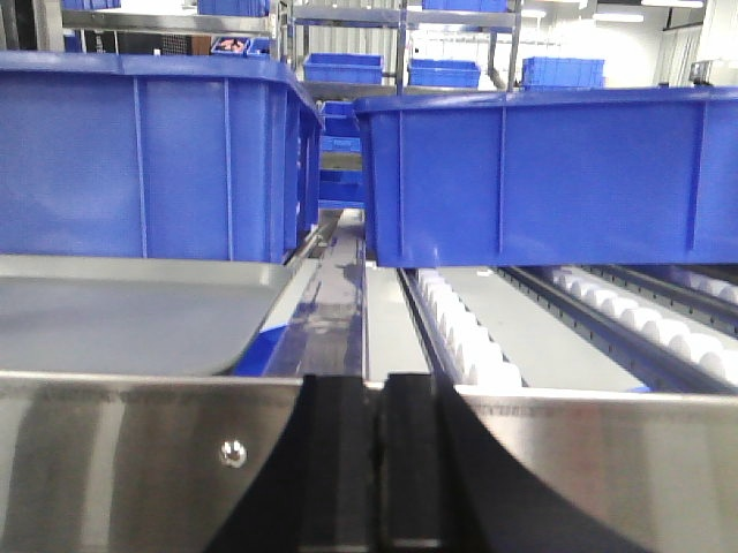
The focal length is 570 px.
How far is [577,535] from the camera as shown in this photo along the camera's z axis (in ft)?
0.210

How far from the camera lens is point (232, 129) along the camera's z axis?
429mm

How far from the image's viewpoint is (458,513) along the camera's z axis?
0.076 metres

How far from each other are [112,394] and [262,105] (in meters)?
0.285

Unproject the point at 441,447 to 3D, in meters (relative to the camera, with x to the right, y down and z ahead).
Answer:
(0.011, 0.030, 0.090)

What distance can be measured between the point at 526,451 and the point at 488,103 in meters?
0.427

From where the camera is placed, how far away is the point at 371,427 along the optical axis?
94mm

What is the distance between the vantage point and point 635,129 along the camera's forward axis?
55.1 centimetres

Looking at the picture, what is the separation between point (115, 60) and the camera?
41.3 centimetres

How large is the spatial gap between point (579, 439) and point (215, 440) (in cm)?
12.1

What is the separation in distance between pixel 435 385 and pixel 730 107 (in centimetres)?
55.9

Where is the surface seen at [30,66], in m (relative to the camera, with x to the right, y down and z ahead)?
(-0.239, -0.136, 0.407)

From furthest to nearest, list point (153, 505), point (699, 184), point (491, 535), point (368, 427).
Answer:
point (699, 184) > point (153, 505) > point (368, 427) > point (491, 535)

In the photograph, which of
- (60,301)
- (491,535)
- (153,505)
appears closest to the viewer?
(491,535)

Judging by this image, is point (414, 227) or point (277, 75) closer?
point (277, 75)

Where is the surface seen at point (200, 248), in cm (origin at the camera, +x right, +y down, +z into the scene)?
(-13.0, -0.7, 44.3)

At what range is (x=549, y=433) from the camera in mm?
190

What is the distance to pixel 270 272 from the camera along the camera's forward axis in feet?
1.446

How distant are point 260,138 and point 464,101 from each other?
0.220 m

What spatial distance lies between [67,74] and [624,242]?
0.511 m

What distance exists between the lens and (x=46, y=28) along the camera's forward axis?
0.883 metres

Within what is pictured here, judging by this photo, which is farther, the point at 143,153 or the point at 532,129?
the point at 532,129
